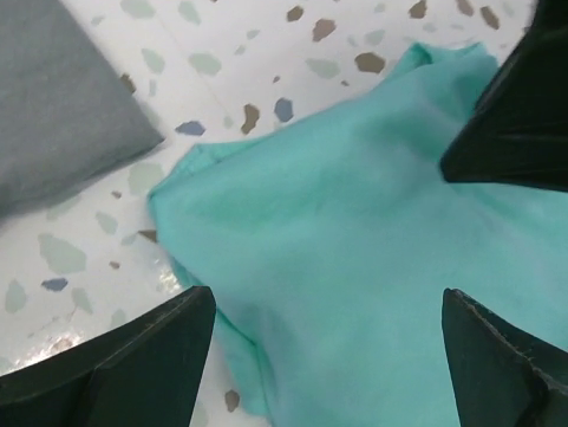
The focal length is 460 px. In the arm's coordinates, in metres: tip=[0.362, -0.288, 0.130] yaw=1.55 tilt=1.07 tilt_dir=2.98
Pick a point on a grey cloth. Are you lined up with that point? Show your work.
Grey cloth: pixel (54, 118)
Going straight down, the gripper lands at: (285, 307)
Error right in the picture: about -0.118 m
Error up in the picture: about 0.091 m
Picture right, in the arm's axes = (cos(yaw), sin(yaw)) = (cos(1.55), sin(1.55)) = (0.021, 1.000)
Picture up, in the arm's axes = (-sin(yaw), cos(yaw)) = (-1.000, 0.021)
Move = error right * picture right + error up * picture up = -0.118 * (0.021, 1.000) + 0.091 * (-1.000, 0.021) = (-0.093, -0.116) m
Goal = tip + move = (0.362, -0.288) + (-0.093, -0.116) = (0.269, -0.404) m
Distance to move = sqrt((-0.093)^2 + (-0.116)^2) = 0.149 m
Lined up (within 0.02 m)? 0.149 >= 0.02, so no
